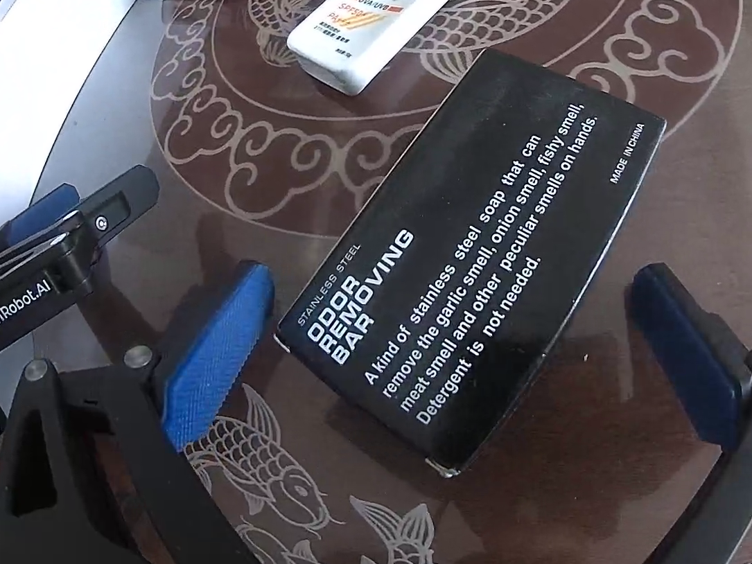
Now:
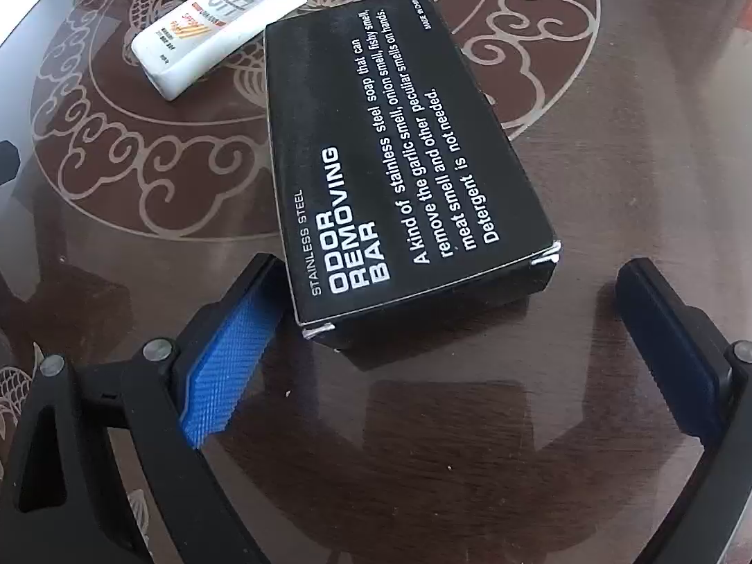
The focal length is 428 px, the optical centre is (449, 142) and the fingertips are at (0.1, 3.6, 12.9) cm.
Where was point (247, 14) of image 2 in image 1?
out of view
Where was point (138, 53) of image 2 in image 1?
[303, 51]
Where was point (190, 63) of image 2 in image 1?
[376, 53]
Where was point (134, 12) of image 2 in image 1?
[256, 13]
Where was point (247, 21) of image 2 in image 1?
[423, 4]
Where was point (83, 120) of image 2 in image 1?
[239, 133]
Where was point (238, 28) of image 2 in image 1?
[416, 11]
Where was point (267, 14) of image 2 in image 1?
out of view
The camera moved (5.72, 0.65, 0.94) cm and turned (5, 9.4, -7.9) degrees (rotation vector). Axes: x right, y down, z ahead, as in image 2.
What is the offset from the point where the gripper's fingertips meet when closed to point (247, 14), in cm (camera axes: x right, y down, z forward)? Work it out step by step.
Match in image 1: out of view, so can't triangulate
Depth ≈ 16.9 cm
Right of the camera ≈ -9.0 cm
Down from the camera ≈ -5.7 cm
From the fingertips = (right, down, depth) - fingertips = (-9.0, -5.7, 16.9) - (0.1, 3.6, 12.9) = (-9.1, -9.3, 4.0) cm
Between the fingers? no
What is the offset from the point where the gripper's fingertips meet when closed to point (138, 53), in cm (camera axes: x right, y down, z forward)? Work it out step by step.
Match in image 1: (303, 51)
Lens distortion: too large to triangulate
Depth ≈ 15.6 cm
Right of the camera ≈ -14.3 cm
Down from the camera ≈ -4.1 cm
From the fingertips = (right, down, depth) - fingertips = (-14.3, -4.1, 15.6) - (0.1, 3.6, 12.9) = (-14.4, -7.7, 2.7) cm
Between the fingers? no
